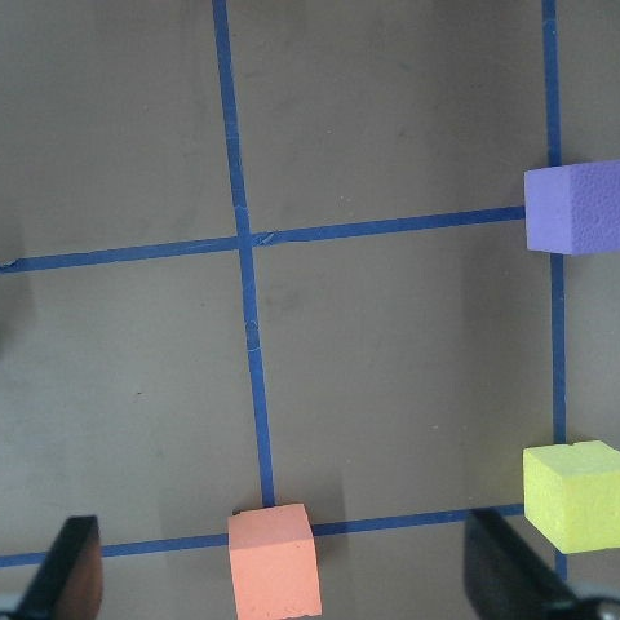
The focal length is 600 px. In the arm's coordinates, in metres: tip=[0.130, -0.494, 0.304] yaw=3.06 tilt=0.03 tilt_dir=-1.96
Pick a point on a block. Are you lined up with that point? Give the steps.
Block: at (273, 554)
Where the gripper would land: (246, 351)
Error right in the picture ≈ 0.014 m
Error up in the picture ≈ -0.140 m
Picture right, in the arm's axes = (cos(yaw), sin(yaw)) = (cos(3.06), sin(3.06)) = (-0.997, 0.082)
Picture up, in the arm's axes = (-sin(yaw), cos(yaw)) = (-0.082, -0.997)
Move = error right × picture right + error up × picture up = 0.014 × (-0.997, 0.082) + (-0.140) × (-0.082, -0.997) = (-0.002, 0.141) m
New position = tip + move = (0.130, -0.494) + (-0.002, 0.141) = (0.128, -0.353) m
Distance to move = √((-0.002)² + 0.141²) = 0.141 m
Lined up (within 0.02 m)? 0.141 ≥ 0.02, so no
